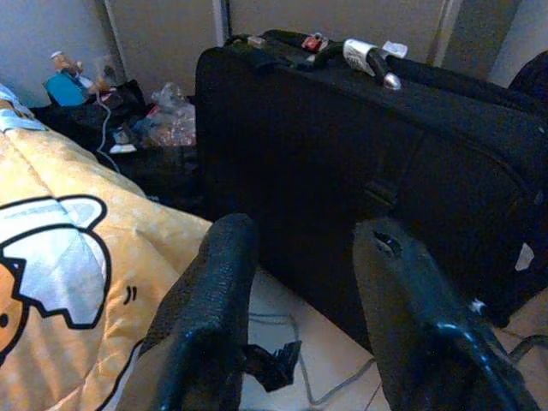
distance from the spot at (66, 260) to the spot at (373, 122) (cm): 42.8
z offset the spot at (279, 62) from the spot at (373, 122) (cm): 10.1
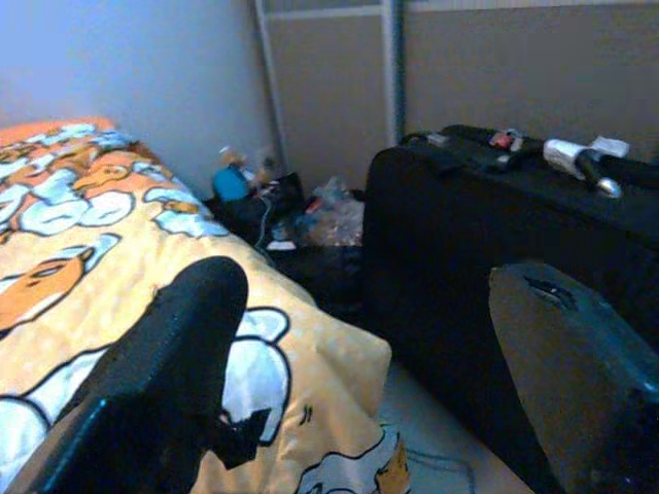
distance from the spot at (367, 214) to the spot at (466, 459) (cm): 55.1
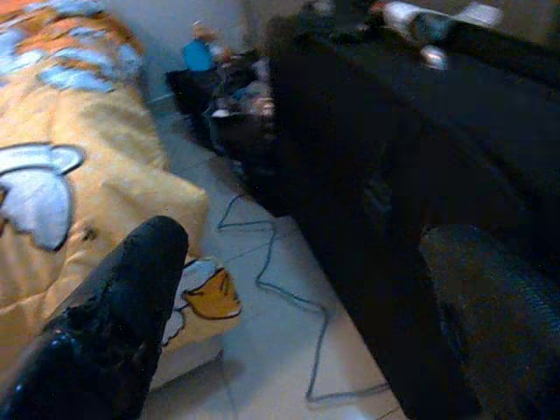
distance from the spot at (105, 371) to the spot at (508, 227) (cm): 35.7
